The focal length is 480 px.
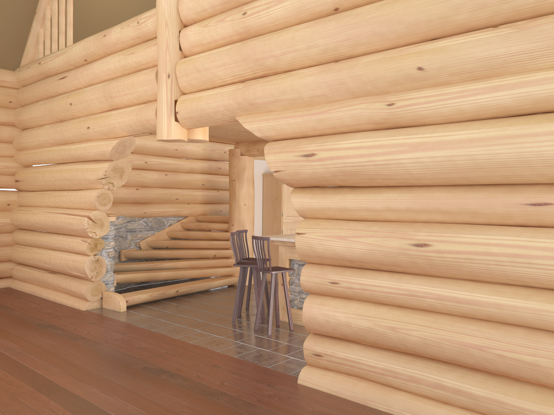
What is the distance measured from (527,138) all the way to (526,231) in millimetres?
680

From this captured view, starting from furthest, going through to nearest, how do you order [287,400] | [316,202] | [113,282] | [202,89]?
[113,282] → [202,89] → [316,202] → [287,400]

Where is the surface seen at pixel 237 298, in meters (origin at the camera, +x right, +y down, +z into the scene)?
(-0.59, 1.36, 7.14)

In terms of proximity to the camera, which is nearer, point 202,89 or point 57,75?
point 202,89

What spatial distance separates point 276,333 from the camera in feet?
21.4

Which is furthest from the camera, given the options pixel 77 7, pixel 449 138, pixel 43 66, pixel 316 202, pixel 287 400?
pixel 77 7

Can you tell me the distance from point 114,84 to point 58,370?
13.5 feet

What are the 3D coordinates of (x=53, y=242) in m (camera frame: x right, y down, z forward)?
(-3.99, 0.63, 8.55)

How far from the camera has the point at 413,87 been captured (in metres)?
4.13

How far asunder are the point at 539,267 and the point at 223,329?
4.41 m

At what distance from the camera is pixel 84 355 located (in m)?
5.53

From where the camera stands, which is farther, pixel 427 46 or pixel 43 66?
pixel 43 66

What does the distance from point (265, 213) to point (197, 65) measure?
17.4 ft

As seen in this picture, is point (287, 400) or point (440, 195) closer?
point (440, 195)

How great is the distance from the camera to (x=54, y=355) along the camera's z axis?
18.1 ft

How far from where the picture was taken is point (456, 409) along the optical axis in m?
3.83

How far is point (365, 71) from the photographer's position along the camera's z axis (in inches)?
171

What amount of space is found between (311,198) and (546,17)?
2.47 meters

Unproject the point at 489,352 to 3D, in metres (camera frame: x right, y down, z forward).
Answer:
(1.60, 1.09, 3.60)

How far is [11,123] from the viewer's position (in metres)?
9.70

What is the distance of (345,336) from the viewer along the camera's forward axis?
4528 millimetres

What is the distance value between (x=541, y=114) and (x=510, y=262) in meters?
1.10

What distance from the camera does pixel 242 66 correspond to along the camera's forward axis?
543cm
